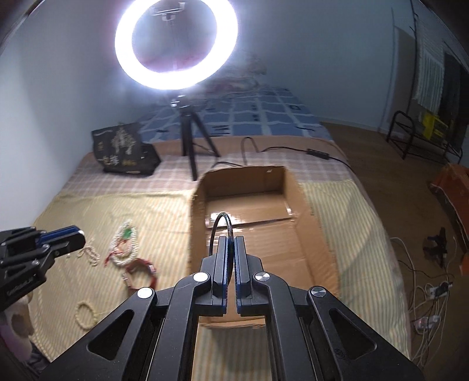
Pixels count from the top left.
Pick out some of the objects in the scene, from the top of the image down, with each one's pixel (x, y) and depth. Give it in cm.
- black tripod: [187, 114], 37.9 cm
- black paper bag: [120, 149], 42.1 cm
- cardboard box: [266, 206], 33.7 cm
- white pearl necklace: [120, 259], 27.0 cm
- red bracelet: [138, 263], 25.5 cm

